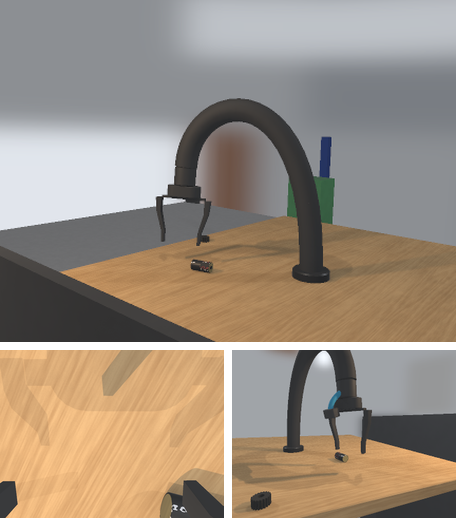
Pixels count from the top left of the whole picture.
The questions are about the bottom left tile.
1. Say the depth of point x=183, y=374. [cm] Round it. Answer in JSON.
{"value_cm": 14}
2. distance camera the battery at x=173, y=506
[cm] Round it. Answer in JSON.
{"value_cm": 14}
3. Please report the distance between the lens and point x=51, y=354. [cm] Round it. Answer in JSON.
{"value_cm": 14}
